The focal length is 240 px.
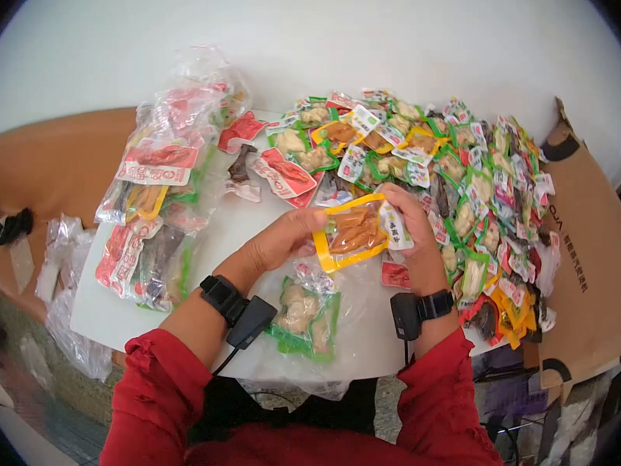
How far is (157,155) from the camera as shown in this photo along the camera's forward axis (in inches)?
11.63

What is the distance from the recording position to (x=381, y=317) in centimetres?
34.6

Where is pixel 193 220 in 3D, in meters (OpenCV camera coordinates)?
(-0.167, -0.018, 0.311)

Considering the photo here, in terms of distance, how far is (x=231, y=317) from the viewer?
0.859ft

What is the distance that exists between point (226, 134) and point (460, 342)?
23.48 inches

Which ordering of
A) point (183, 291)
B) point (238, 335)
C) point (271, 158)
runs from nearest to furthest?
1. point (238, 335)
2. point (183, 291)
3. point (271, 158)

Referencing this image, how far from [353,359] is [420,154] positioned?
406 millimetres

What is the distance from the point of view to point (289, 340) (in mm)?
284

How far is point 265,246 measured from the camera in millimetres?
290

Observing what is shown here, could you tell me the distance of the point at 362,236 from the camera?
0.301m

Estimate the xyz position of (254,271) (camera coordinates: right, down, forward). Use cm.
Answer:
(-7.1, 4.9, 29.4)

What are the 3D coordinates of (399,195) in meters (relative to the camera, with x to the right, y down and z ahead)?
(0.121, -0.051, 0.307)

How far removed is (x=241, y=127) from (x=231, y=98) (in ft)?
0.244

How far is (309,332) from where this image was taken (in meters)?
0.303

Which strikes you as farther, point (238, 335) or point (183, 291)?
point (183, 291)

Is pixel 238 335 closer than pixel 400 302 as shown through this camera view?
Yes

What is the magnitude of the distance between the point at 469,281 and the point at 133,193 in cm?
59.8

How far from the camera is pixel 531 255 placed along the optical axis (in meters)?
0.440

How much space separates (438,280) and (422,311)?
50 mm

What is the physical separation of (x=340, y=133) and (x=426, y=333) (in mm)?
409

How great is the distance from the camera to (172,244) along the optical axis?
28.7 centimetres

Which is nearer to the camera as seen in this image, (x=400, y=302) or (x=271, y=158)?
(x=400, y=302)

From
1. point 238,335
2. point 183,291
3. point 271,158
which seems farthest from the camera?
point 271,158
